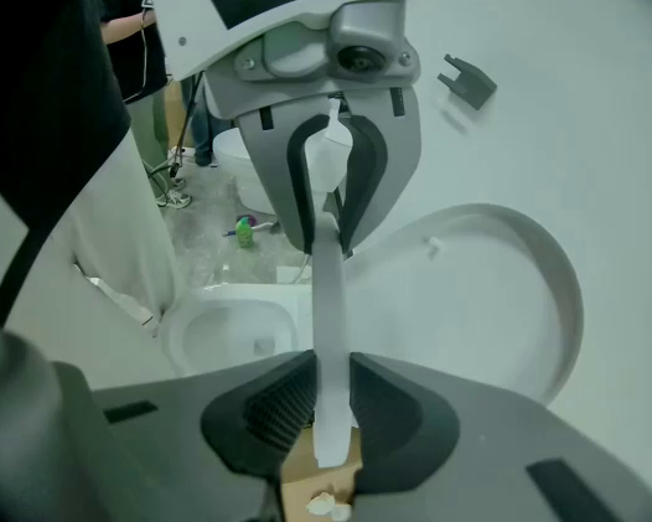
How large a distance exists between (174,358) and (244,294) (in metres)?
0.28

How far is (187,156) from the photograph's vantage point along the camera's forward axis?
48.98 inches

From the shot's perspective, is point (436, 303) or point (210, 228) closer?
point (436, 303)

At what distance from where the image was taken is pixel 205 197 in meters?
1.13

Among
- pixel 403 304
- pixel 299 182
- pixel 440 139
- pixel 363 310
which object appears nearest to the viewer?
pixel 299 182

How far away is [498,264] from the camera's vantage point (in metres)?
0.20

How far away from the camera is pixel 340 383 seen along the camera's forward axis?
102mm

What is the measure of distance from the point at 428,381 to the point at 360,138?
0.13 metres

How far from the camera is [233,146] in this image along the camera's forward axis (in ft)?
2.75

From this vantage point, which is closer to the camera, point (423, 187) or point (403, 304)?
point (403, 304)

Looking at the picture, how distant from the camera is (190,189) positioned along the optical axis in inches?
44.32

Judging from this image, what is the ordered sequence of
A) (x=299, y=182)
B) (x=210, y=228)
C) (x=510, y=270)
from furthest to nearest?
(x=210, y=228) → (x=510, y=270) → (x=299, y=182)

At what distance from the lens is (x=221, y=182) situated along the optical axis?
4.010 feet

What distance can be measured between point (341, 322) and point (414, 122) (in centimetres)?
12.6

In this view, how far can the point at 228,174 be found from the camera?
1275mm

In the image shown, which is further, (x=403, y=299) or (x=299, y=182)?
(x=403, y=299)

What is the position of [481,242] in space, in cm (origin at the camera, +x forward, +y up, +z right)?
(22.3, 2.9, 22.8)

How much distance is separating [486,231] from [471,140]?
0.41 metres

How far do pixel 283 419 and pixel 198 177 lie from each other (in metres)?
1.61

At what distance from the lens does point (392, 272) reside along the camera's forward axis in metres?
0.39

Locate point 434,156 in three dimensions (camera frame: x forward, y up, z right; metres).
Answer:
(0.547, 0.369, 0.376)

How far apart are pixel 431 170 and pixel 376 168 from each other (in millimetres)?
634

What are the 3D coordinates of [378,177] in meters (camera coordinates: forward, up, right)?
(0.102, 0.049, 0.031)
